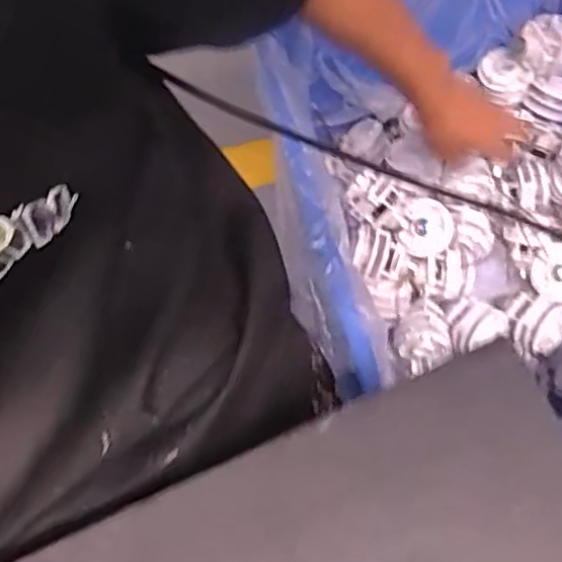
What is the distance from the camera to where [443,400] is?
29.7 centimetres

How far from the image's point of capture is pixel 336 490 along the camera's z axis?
0.300 metres

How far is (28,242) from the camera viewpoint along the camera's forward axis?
244 mm

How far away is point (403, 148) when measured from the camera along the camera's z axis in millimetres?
739

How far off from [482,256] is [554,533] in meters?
0.521

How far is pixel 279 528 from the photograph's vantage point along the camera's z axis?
0.297 m

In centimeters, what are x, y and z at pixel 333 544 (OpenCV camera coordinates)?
(2.7, 12.5, 29.1)

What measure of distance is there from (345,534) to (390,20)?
0.362m

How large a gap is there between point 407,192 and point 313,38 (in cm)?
20.7

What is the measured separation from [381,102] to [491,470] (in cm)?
60.3

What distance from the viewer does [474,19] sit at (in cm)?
68.6

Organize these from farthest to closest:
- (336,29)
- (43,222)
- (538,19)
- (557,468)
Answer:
(538,19), (336,29), (557,468), (43,222)

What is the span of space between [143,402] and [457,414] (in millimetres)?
173

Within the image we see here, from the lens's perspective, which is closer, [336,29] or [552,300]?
[336,29]

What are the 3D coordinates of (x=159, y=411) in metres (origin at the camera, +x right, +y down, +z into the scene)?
(-0.066, 0.074, 0.361)

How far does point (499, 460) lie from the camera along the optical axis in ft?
0.938

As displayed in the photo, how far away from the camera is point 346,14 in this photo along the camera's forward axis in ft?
1.451

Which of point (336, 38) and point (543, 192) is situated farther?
point (543, 192)

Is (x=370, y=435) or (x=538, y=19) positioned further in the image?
(x=538, y=19)

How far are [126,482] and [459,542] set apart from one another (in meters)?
0.182

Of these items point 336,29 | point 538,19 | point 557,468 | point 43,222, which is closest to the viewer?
point 43,222

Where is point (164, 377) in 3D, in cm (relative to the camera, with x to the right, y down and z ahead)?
(-6.4, 5.5, 36.7)

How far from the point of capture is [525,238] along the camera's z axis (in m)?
0.742
